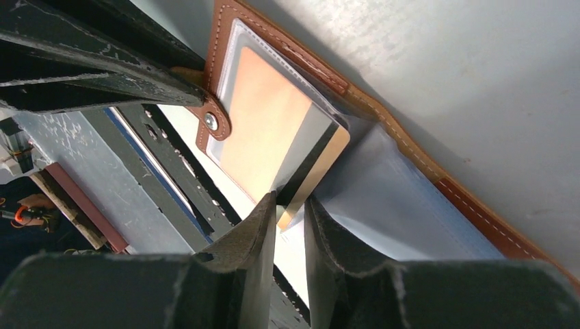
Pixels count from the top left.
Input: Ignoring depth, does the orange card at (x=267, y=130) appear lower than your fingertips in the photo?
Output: No.
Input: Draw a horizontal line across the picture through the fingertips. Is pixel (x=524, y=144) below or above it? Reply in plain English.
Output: In the picture, pixel (x=524, y=144) is above the fingertips.
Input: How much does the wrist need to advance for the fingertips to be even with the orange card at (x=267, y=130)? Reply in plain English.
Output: I'd say 1.1 cm.
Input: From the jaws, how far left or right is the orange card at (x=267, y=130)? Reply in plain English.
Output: Looks like 0.9 cm left.
